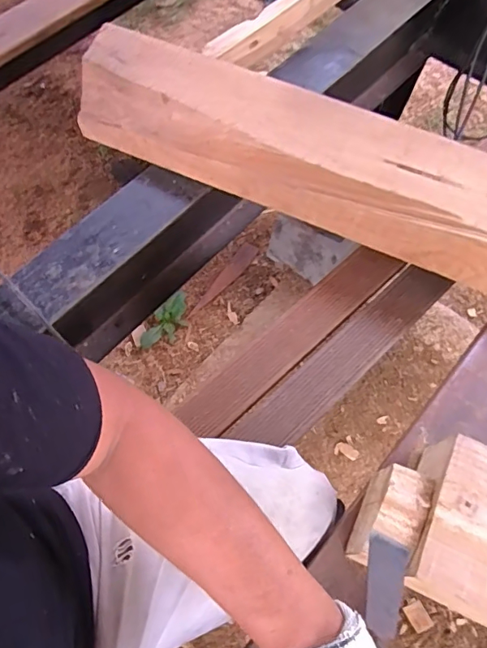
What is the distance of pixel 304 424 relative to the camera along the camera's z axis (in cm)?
62.1

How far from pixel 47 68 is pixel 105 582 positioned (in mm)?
2601

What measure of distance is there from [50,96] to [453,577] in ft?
8.553

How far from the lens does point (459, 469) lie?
492mm

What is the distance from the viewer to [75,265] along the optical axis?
0.657 meters

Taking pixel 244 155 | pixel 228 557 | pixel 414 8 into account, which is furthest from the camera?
pixel 414 8

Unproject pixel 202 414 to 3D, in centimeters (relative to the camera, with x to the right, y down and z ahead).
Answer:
(-6.0, 12.4, 60.9)

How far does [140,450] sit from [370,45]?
3.269 ft

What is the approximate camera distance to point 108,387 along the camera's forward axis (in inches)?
12.03

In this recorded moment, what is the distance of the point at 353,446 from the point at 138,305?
0.979 m

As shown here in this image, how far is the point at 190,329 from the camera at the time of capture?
1712mm

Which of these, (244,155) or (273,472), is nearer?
(273,472)

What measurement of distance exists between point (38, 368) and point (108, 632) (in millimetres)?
257

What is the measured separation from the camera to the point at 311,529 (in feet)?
1.652

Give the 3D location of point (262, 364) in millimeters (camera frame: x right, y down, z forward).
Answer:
(20, 62, 654)

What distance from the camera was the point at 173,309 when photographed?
1.698 metres

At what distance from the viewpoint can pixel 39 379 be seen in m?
0.238

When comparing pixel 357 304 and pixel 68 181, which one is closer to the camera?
pixel 357 304

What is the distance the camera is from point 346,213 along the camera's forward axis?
0.711 meters

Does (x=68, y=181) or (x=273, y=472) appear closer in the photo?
(x=273, y=472)

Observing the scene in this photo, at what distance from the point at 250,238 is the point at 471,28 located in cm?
90.0

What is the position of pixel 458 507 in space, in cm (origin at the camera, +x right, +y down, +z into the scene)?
(20.7, 18.6, 47.3)

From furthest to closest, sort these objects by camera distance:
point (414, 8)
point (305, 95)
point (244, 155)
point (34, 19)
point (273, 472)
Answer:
point (414, 8) → point (34, 19) → point (305, 95) → point (244, 155) → point (273, 472)
